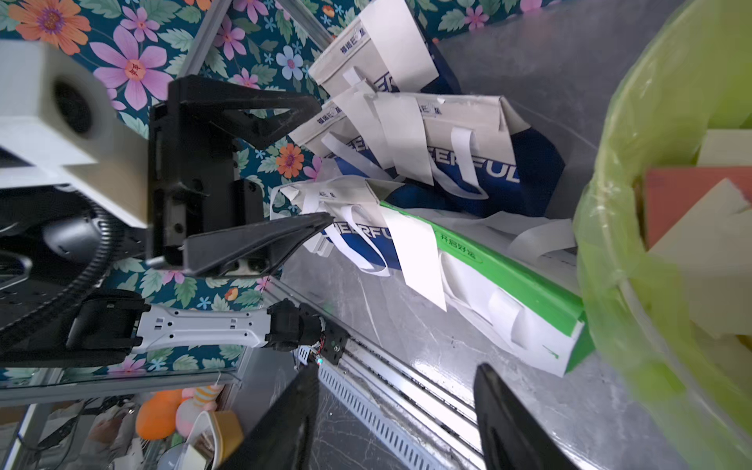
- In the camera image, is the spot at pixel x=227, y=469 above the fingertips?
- No.
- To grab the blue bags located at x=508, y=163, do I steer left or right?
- That's right.
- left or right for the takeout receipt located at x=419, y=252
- From what I can see, right.
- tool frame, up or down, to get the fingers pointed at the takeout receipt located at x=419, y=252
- You'd move down.
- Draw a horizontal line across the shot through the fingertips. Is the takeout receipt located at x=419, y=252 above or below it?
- The takeout receipt located at x=419, y=252 appears above the fingertips in the shot.
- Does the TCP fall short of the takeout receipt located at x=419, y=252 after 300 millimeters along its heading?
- No
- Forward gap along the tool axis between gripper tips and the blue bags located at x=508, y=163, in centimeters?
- Approximately 22.7 centimeters.
